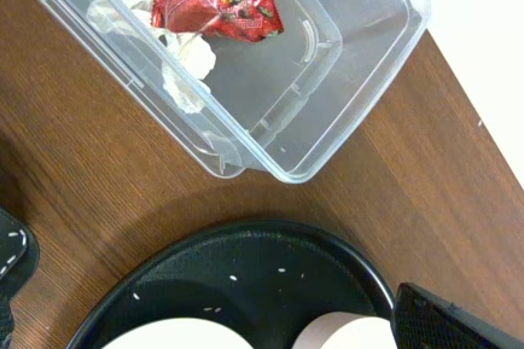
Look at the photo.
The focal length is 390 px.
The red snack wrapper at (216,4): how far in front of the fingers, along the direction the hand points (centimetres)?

26.1 cm

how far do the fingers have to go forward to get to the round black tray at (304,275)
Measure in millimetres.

219 mm

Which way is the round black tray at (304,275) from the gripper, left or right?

Right

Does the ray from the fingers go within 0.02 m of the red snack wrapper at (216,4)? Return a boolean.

False

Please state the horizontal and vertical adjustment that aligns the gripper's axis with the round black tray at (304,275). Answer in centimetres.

Right: 9.4 cm, down: 18.5 cm

